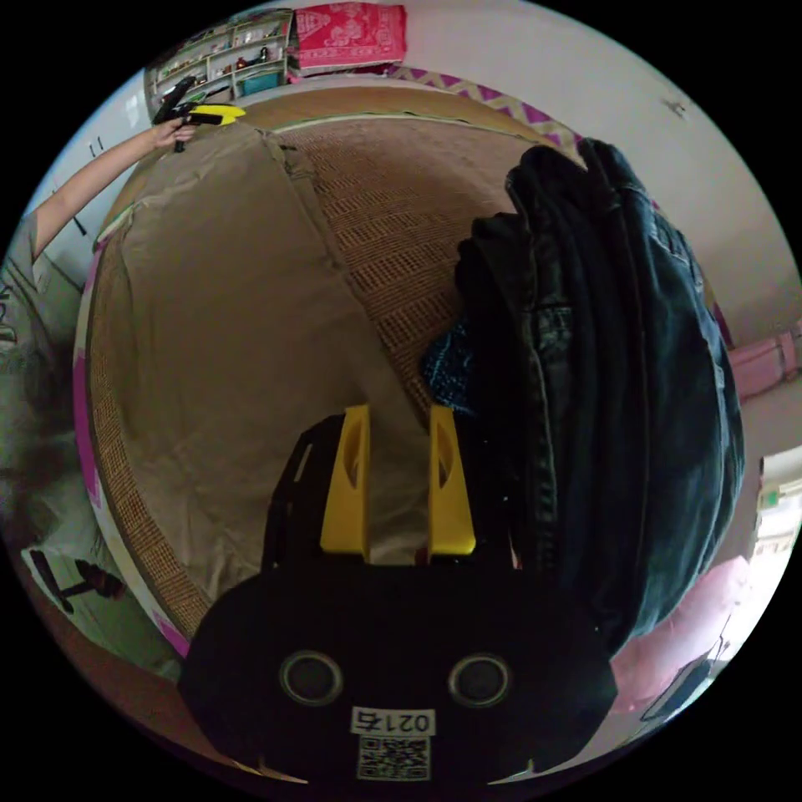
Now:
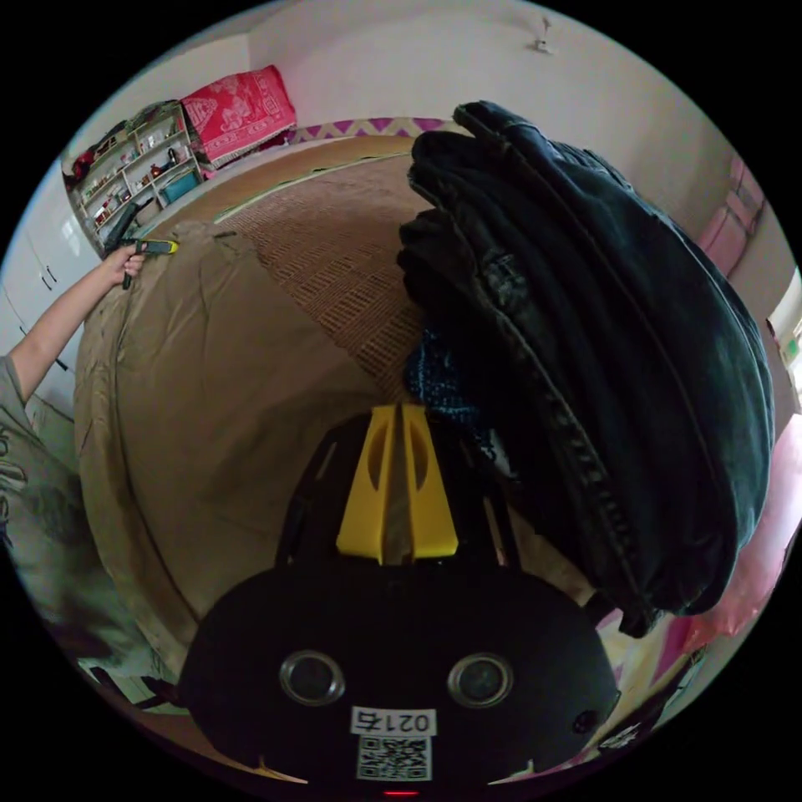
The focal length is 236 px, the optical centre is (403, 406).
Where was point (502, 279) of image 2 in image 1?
[551, 327]
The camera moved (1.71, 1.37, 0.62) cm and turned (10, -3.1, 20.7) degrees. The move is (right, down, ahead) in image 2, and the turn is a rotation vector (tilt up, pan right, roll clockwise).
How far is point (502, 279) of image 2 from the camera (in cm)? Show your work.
Same point in image 1: (551, 327)
Lens distortion: too large to triangulate
Depth ≈ 10.4 cm
